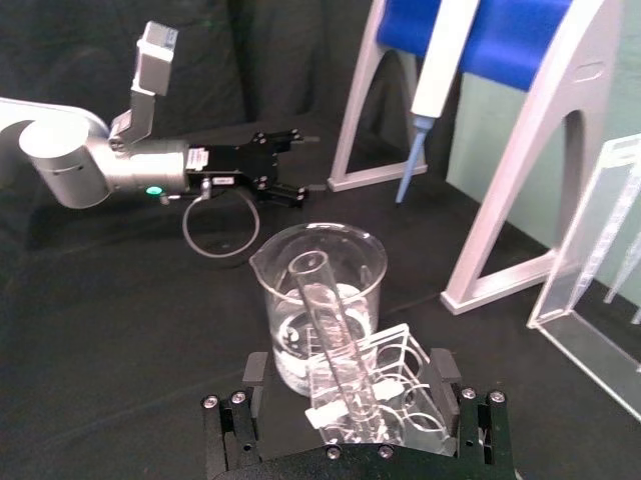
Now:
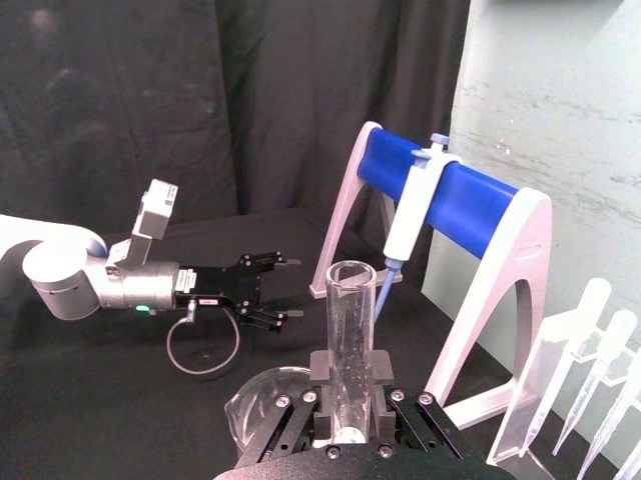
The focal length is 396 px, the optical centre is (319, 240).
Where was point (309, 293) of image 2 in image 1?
[328, 186]
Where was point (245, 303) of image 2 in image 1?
[263, 178]
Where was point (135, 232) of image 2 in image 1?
[135, 87]
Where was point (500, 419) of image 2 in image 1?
[540, 286]
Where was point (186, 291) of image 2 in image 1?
[199, 169]
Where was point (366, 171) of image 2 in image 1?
[386, 35]
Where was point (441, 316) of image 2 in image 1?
[468, 201]
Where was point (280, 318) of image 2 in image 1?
[302, 192]
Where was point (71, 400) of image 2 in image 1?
[93, 289]
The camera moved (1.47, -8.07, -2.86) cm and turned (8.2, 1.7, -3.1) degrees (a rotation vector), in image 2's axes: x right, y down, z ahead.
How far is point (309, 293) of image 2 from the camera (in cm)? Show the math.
In image 1: (328, 186)
Lens distortion: small
With the camera's turn undone = (328, 186) rotated by (-8.2, -1.7, 3.1) degrees = (318, 243)
Shift in y = 243 − 293 = -50 px
Pixels from centre = 243 − 240 = 3 px
Depth = (focal length × move down − pixels from centre × move ahead) / shift = (396 × (-8.07) − 3 × (-2.86)) / (-50) = (-3195.72 − (-8.58)) / (-50) = -3187.14 / (-50) = 63.7 cm
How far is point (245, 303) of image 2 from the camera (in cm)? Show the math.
In image 1: (263, 178)
Lens distortion: small
With the camera's turn undone = (263, 178) rotated by (-8.2, -1.7, 3.1) degrees = (254, 232)
Shift in y = 232 − 303 = -71 px
Pixels from centre = 232 − 240 = -8 px
Depth = (focal length × move down − pixels from centre × move ahead) / shift = (396 × (-8.07) − (-8) × (-2.86)) / (-71) = (-3195.72 − 22.88) / (-71) = -3218.6 / (-71) = 45.3 cm
